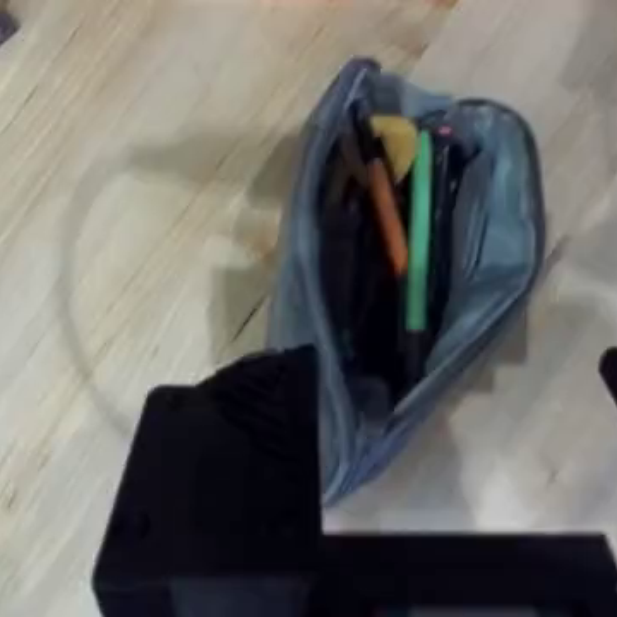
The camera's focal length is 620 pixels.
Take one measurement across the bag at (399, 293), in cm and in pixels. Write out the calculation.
Real size ≈ 20.9 cm
Edges: (352, 491), (447, 97)
Apparent size = √((447 − 352)² + (491 − 97)²) = 405 px
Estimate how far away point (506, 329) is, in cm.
37.9
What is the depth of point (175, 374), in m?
0.37
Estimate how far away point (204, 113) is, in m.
0.36
